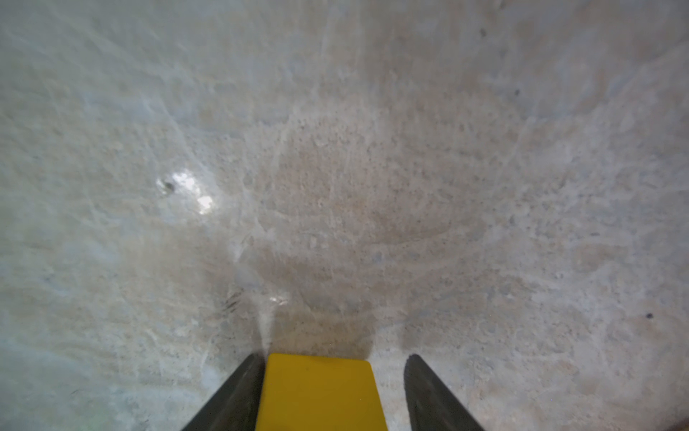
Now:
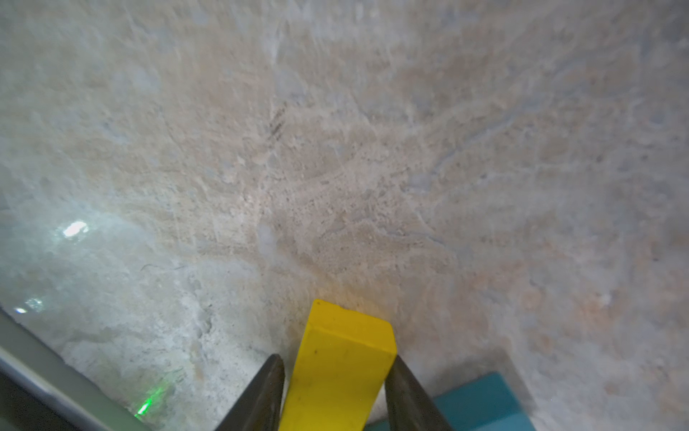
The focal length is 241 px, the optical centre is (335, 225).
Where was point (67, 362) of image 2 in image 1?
out of view
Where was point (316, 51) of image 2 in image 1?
[276, 259]
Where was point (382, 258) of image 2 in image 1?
hidden
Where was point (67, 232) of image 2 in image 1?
out of view
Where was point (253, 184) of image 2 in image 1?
[204, 339]
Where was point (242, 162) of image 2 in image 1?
[196, 323]
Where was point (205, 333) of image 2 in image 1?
out of view
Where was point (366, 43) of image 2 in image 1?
[318, 262]
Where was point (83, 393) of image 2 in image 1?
out of view
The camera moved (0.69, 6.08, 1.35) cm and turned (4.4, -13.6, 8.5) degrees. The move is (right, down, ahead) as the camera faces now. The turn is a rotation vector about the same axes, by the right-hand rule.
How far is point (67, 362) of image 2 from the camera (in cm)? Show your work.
In image 1: out of view, so can't triangulate
Depth by eye ≈ 10.4 cm
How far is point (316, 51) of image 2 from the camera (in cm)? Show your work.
In image 1: (276, 259)
Lens distortion: small, but non-square pixels can throw off triangulation
Depth by eye ≈ 6.4 cm
